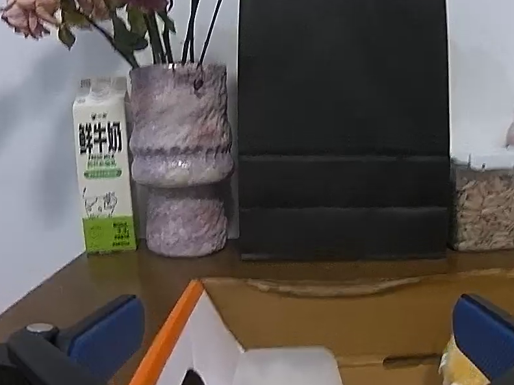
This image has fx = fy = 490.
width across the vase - 5 in.
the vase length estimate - 9 in.
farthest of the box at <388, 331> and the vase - The vase.
